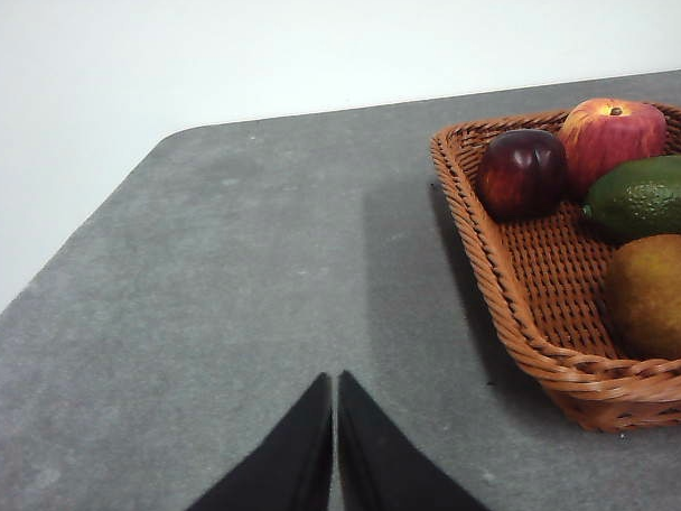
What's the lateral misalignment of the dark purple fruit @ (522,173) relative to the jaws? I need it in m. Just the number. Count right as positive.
+0.126
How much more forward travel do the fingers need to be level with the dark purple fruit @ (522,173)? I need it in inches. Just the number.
9.5
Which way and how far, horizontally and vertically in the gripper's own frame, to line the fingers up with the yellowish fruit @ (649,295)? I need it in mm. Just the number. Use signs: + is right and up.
(+144, -25)
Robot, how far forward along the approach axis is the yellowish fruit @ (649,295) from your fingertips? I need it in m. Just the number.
0.112
